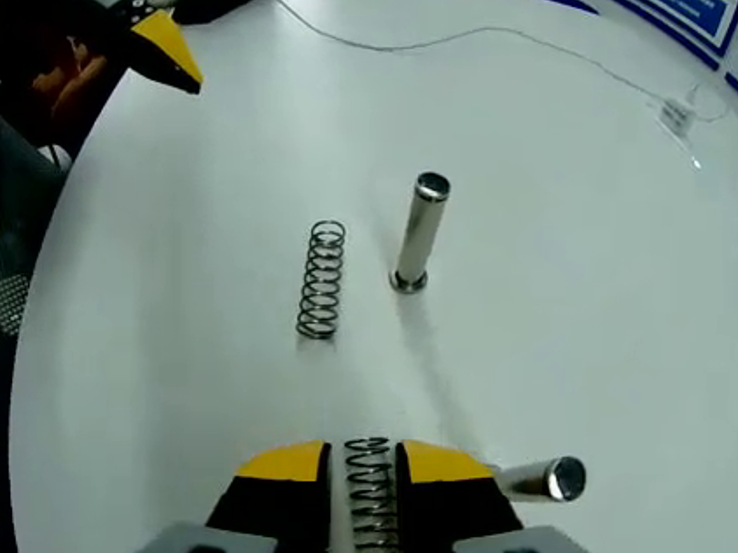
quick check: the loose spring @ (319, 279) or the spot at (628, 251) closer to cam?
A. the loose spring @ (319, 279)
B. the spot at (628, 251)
A
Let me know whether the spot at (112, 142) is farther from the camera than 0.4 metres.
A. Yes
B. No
B
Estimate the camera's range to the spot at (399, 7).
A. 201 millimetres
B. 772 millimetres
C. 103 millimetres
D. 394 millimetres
D
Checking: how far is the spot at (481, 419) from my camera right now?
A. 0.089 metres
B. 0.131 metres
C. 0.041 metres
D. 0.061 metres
B
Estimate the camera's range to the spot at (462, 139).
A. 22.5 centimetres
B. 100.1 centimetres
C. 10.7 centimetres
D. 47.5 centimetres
A
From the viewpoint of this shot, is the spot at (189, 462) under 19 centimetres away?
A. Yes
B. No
A
